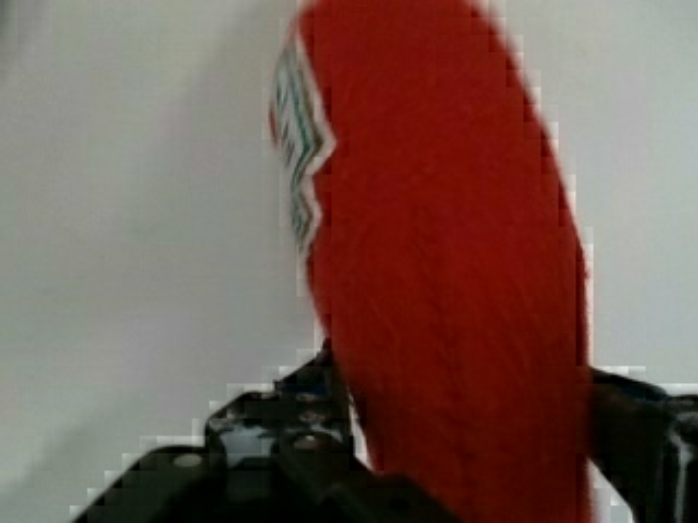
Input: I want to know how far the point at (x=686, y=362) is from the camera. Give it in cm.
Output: I'd say 22.6 centimeters.
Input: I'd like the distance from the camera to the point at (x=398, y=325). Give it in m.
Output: Its depth is about 0.135 meters.
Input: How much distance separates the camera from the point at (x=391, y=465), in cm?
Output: Maybe 13.6 centimeters.
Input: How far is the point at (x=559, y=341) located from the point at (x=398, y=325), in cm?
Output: ~3.4 centimeters
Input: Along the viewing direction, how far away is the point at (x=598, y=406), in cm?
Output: It's roughly 15.0 centimeters from the lens.
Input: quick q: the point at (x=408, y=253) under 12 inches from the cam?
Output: Yes.
